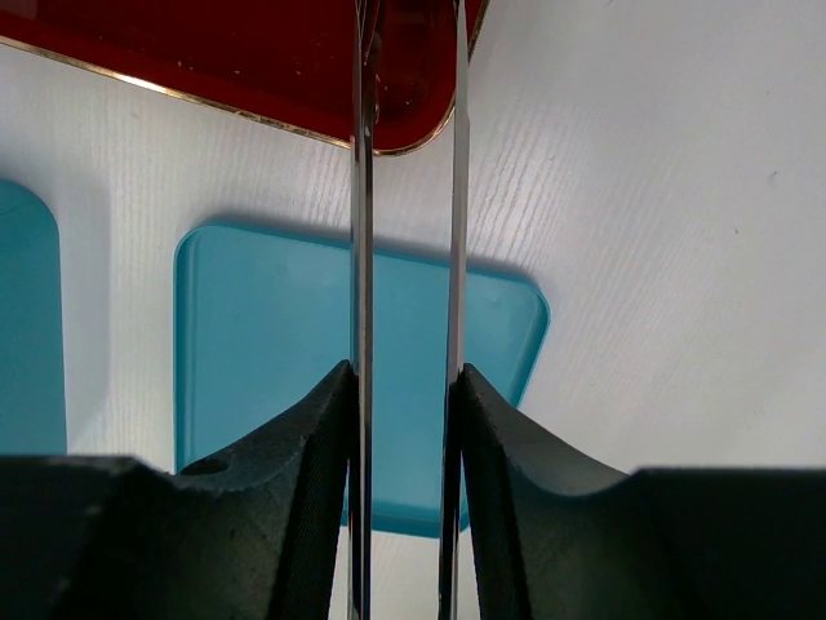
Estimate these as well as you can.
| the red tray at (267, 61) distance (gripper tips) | 14.4 cm |
